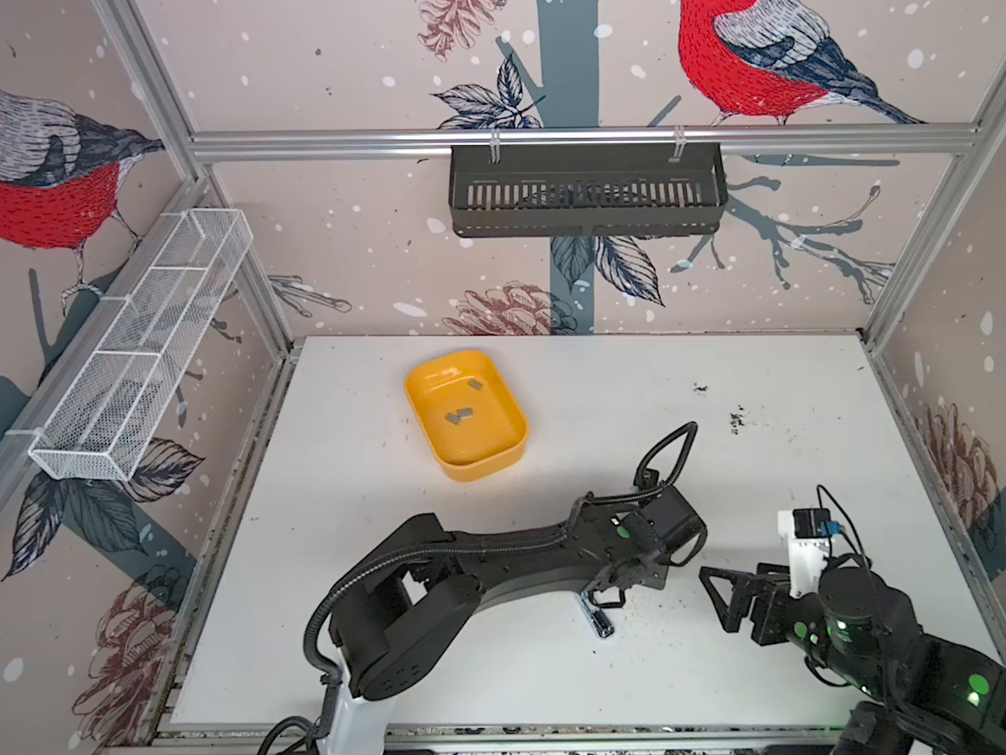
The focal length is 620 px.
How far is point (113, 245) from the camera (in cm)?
84.9
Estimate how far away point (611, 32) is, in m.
0.863
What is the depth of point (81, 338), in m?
0.738
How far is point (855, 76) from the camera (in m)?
0.897
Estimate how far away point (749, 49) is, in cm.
88.1
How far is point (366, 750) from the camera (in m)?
0.616
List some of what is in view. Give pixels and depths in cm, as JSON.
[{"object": "aluminium top crossbar", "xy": [198, 136], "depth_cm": 93.8}, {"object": "white wire mesh basket", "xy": [141, 330], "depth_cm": 81.3}, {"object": "black hanging wire basket", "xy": [525, 190], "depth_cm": 108.0}, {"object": "yellow plastic tray", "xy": [474, 426], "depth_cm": 110.2}]
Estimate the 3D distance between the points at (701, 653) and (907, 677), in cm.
35.1
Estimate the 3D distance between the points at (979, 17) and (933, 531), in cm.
73.9
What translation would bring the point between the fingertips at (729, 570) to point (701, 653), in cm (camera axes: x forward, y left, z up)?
10.7, 0.6, -14.5
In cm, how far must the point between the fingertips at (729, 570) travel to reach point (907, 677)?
23.2
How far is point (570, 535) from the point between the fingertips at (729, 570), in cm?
25.4
